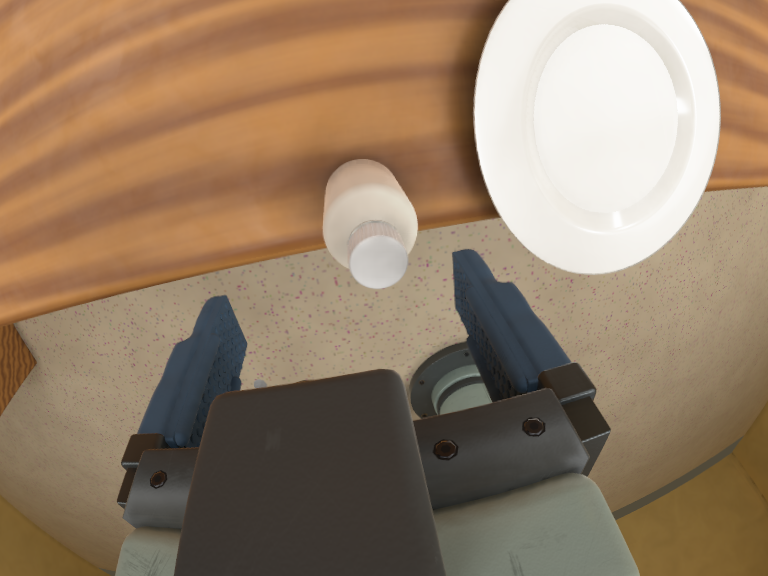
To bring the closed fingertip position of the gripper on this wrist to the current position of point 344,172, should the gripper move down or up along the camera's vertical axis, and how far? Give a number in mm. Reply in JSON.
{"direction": "up", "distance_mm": 74}

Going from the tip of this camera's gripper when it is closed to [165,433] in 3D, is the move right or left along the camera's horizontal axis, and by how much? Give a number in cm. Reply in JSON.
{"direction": "left", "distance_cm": 4.3}

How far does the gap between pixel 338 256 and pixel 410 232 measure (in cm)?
3.8

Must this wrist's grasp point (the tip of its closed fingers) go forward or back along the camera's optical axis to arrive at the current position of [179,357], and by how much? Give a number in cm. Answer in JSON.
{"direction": "back", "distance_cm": 4.3}

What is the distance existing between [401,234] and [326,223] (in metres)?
0.038

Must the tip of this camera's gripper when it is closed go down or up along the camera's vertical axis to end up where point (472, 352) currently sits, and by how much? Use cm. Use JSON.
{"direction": "down", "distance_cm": 1.8}

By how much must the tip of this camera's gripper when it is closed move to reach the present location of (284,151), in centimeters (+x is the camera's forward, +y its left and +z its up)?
(7.5, 4.9, 9.6)

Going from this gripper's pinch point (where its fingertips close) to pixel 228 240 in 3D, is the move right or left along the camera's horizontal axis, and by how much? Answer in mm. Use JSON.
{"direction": "left", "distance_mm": 97}

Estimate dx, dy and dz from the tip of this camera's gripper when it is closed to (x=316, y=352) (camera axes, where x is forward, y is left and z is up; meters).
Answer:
(1.238, 0.239, -0.239)

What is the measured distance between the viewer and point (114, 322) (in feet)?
3.994

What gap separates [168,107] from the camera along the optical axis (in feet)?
0.667

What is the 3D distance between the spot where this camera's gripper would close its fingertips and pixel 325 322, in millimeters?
1195

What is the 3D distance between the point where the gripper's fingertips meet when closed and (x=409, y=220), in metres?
0.056

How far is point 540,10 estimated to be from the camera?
7.18 inches

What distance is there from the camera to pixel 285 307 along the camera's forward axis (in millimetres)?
1279

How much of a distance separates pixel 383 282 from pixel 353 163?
10.1 centimetres

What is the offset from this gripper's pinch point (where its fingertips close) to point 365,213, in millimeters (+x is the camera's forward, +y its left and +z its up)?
(15, -9, 40)

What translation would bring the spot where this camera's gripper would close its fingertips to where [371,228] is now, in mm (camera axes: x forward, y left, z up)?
(3, -12, 31)

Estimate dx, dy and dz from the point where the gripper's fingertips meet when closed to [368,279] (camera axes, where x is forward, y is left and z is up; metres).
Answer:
(0.006, -0.011, 0.009)

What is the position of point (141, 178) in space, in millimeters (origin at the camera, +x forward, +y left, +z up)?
(224, 175, 79)
